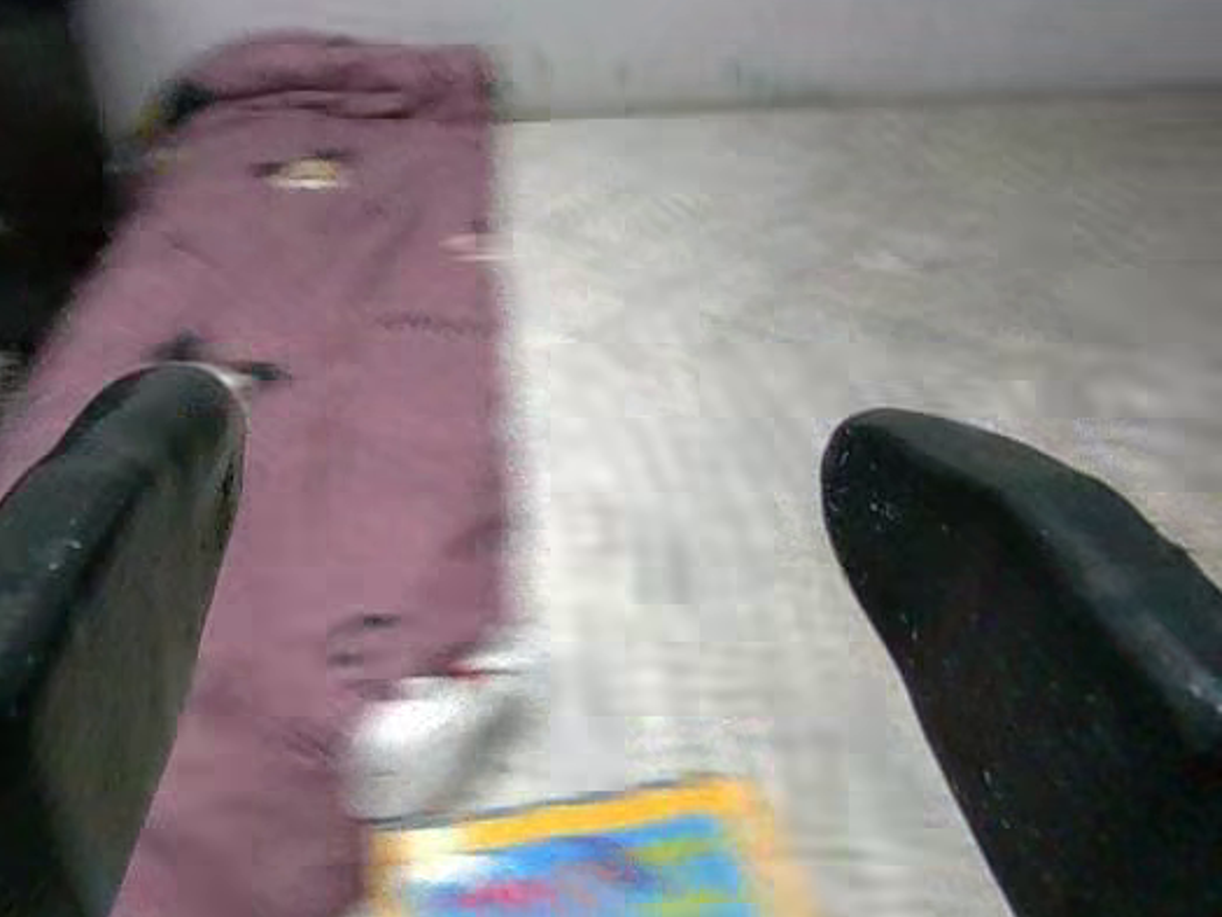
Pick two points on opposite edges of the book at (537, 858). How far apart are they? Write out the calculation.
Actual size ≈ 19.7 cm
Edge pixels: (374, 858), (784, 858)
Apparent size = 784 - 374 = 410 px
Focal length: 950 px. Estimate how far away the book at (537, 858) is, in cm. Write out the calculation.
Depth = focal length · actual size / apparent size = 950 · 19.7 / 410 = 45.6 cm
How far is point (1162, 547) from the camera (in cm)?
6.7
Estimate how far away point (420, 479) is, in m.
0.671
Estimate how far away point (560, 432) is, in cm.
75.5
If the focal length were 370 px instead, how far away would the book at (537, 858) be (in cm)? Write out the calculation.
Depth = focal length · actual size / apparent size = 370 · 19.7 / 410 = 17.8 cm
